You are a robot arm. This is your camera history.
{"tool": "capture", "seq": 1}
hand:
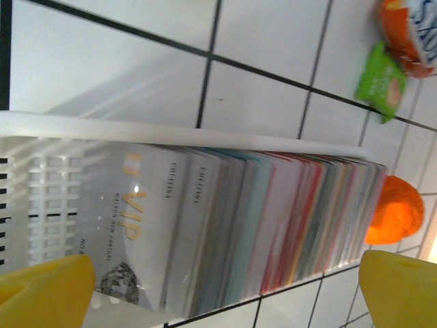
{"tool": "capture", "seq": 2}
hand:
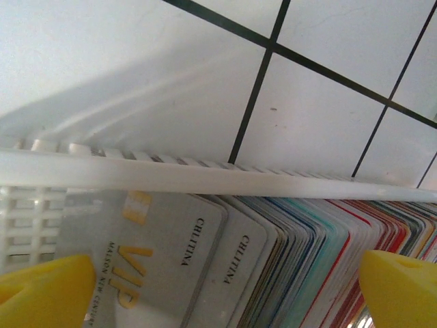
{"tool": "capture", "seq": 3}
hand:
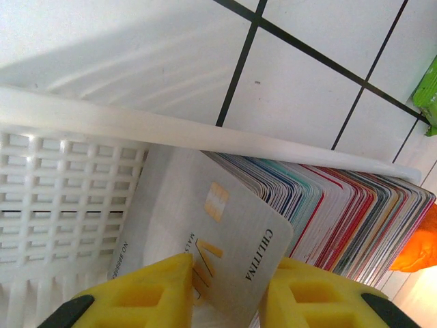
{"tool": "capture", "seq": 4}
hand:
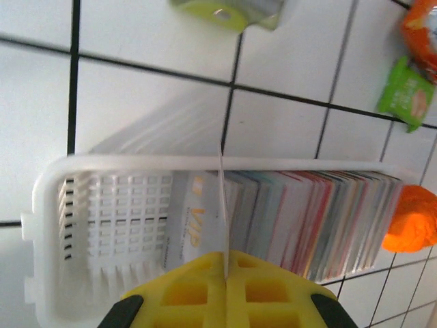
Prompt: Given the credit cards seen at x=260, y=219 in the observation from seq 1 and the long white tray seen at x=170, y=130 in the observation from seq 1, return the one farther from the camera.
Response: The credit cards sits farther back.

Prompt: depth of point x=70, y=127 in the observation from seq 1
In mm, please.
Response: Looks like 98 mm.

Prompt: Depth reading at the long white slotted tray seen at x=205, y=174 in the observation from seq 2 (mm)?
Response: Estimated at 73 mm.

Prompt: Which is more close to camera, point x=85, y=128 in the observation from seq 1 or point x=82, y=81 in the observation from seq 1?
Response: Point x=85, y=128 in the observation from seq 1 is nearer the lens.

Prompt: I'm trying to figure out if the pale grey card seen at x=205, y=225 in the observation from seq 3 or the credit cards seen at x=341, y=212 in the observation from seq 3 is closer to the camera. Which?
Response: It looks like the pale grey card is nearer.

